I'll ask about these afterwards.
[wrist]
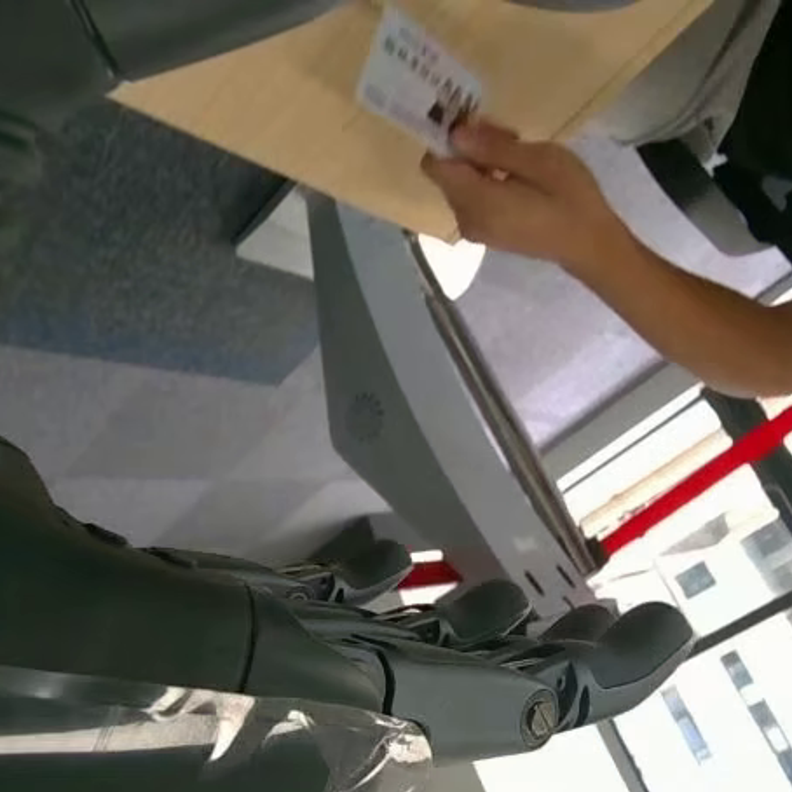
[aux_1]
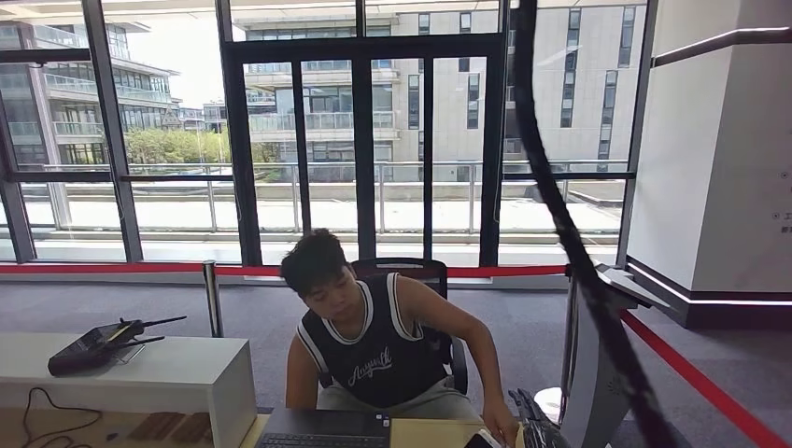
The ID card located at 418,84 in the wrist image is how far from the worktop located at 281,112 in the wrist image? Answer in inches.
About 3.4 in
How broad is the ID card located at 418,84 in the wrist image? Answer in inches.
About 2.2 in
